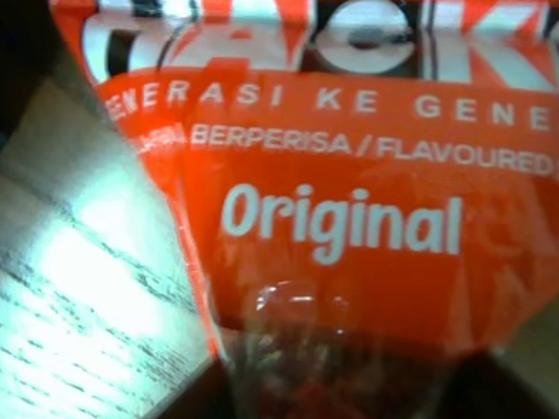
[request] Point <9, 267> is how far from the camera? No need to be exact.
[reply] Its depth is about 0.12 m.
[request] camera distance: point <499, 119> less than point <123, 372>? Yes or no?
[reply] Yes
[request] From where this photo was taken, how far away is point <210, 113>? No need to be exact.
[reply] Close to 0.08 m.
[request] distance from camera to point <449, 274>? No need to be exact.
[reply] 0.07 m or so.
[request] i need the depth for point <391, 64>
No need to be exact.
[reply] I'd estimate 0.08 m.
[request] Estimate the camera's range to point <188, 141>. No need to be exact.
[reply] 0.08 m, roughly.
[request] Distance of point <188, 141> relative to point <391, 64>? No need to be exact.
[reply] About 0.04 m.
